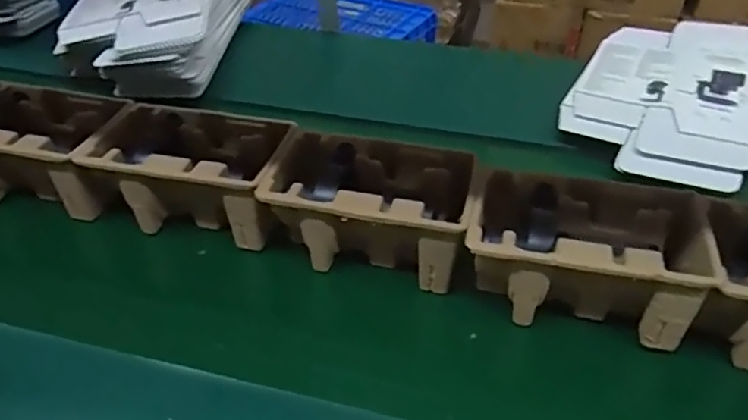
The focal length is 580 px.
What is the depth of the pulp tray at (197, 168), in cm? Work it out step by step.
Edge pixels: (72, 157), (257, 187)
Actual size ≈ 23.0 cm
Size in pixels = sqrt((257 - 72)^2 + (187 - 157)^2) = 187 px
Distance from the camera = focal length * actual size / size in pixels = 580 * 23.0 / 187 = 71.3 cm
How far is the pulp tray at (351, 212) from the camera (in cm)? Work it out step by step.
Edge pixels: (256, 189), (467, 228)
Actual size ≈ 24.9 cm
Size in pixels = sqrt((467 - 256)^2 + (228 - 189)^2) = 215 px
Distance from the camera = focal length * actual size / size in pixels = 580 * 24.9 / 215 = 67.2 cm
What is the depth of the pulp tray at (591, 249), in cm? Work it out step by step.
Edge pixels: (465, 244), (719, 277)
Actual size ≈ 26.9 cm
Size in pixels = sqrt((719 - 465)^2 + (277 - 244)^2) = 256 px
Distance from the camera = focal length * actual size / size in pixels = 580 * 26.9 / 256 = 60.9 cm
